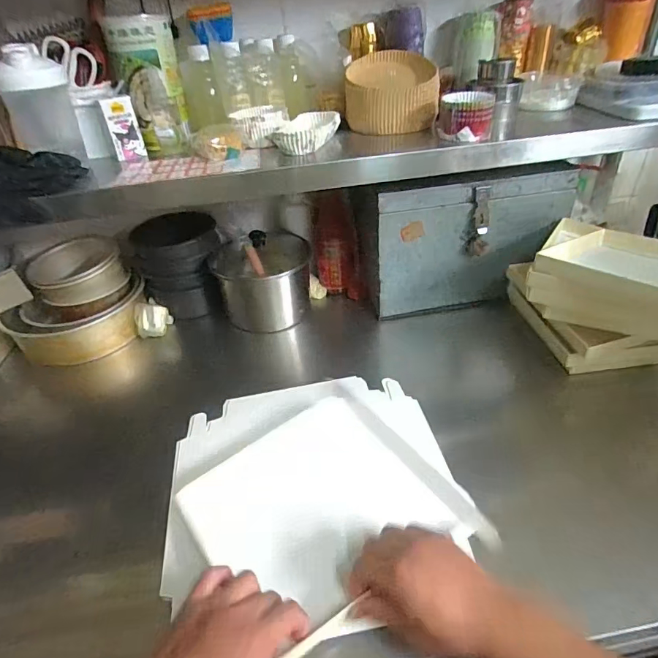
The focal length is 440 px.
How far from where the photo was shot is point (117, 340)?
0.818m

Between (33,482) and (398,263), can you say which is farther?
(33,482)

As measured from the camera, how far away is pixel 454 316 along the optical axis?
93.3cm

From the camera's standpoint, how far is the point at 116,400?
1.008 m

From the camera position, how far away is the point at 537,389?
33.12 inches

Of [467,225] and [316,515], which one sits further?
[467,225]

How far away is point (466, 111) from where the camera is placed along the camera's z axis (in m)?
0.634

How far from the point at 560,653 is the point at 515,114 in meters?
0.757

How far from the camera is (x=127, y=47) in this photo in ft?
2.149

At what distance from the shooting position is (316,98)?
79.8 centimetres

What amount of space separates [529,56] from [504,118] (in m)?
0.163

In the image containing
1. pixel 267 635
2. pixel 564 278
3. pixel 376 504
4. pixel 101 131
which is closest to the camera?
pixel 267 635

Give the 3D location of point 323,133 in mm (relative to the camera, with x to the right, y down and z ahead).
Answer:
(-8, -291, 660)

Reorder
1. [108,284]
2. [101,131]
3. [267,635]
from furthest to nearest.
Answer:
[108,284], [101,131], [267,635]

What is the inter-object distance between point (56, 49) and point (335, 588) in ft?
2.605

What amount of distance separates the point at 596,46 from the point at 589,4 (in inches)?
3.91

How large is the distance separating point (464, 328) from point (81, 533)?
4.258 ft

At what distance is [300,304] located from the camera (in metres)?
0.854

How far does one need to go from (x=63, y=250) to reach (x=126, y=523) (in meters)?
0.961

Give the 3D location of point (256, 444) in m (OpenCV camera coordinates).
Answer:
(-0.094, 0.149, 0.570)

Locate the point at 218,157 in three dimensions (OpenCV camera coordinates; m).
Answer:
(-0.161, -0.251, 0.649)

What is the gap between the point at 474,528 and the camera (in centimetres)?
48.9

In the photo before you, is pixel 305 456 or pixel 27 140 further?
pixel 27 140
